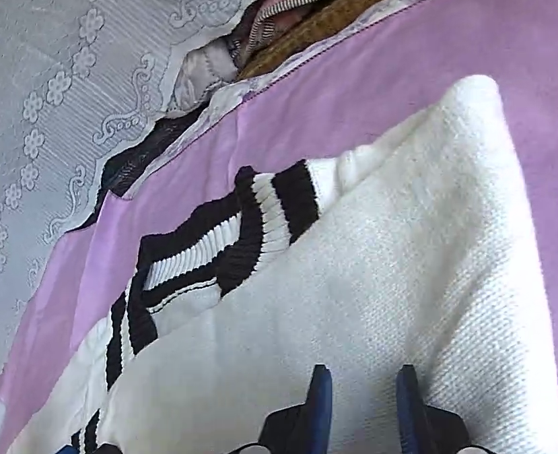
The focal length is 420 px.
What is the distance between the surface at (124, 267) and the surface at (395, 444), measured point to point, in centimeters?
about 32.8 cm
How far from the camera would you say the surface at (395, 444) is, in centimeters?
about 10.3 cm
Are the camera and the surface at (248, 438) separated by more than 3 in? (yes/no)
yes
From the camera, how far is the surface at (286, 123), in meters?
about 0.258 m
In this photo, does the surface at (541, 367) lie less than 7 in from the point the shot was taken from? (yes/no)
yes
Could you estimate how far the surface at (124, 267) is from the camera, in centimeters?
about 37.6 cm
